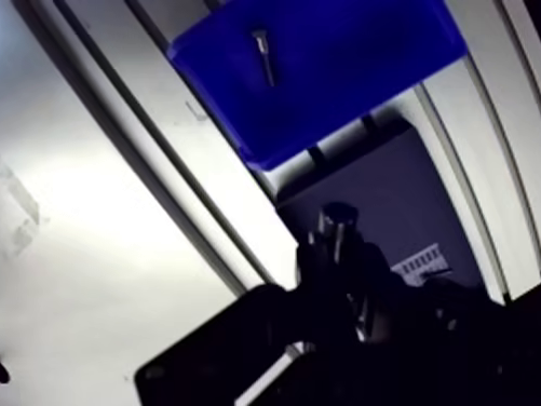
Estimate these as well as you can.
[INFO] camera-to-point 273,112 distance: 31.5 cm
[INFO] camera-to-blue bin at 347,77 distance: 29.8 cm
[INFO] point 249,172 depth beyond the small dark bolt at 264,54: 5.3 cm
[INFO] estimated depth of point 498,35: 28.2 cm
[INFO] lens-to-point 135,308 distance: 38.9 cm
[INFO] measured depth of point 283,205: 33.3 cm
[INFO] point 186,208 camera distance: 35.8 cm
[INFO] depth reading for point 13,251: 36.9 cm
